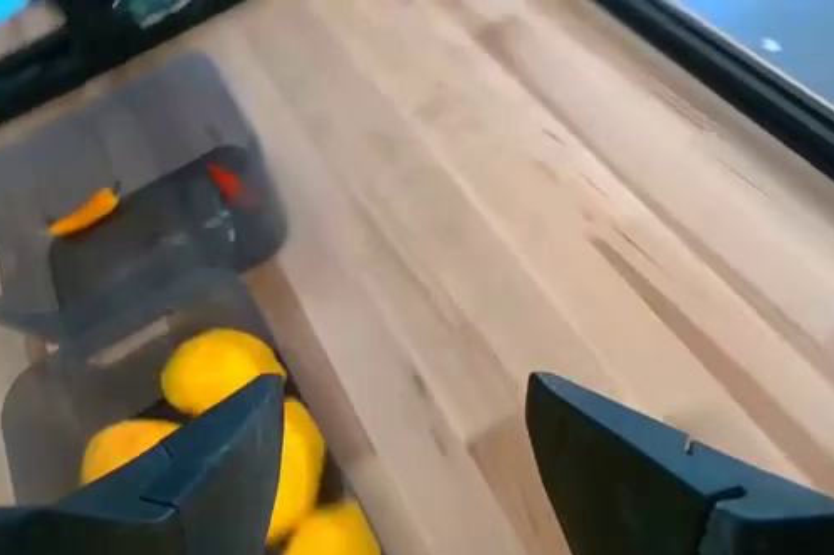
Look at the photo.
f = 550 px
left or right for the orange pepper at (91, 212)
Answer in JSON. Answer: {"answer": "left"}
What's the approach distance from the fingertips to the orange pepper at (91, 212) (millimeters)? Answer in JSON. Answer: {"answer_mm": 317}
